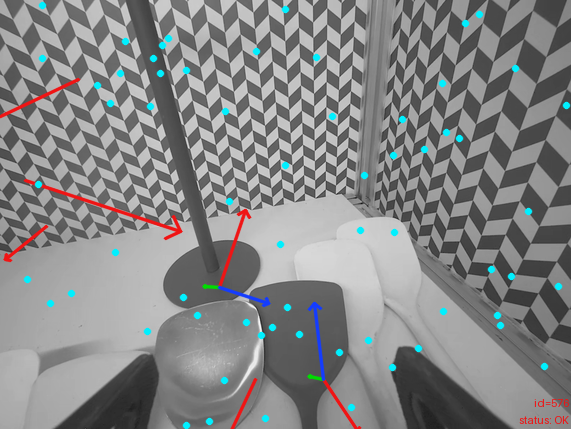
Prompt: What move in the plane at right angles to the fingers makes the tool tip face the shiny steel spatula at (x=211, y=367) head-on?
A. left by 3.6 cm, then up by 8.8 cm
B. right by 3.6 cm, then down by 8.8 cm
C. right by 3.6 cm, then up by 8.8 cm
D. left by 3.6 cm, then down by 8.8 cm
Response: D

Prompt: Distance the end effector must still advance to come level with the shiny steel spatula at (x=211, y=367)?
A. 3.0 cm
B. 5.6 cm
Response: B

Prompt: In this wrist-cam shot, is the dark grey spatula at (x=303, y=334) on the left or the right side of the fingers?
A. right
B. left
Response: A

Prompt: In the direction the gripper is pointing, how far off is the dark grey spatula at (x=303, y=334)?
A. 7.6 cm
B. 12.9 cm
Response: A

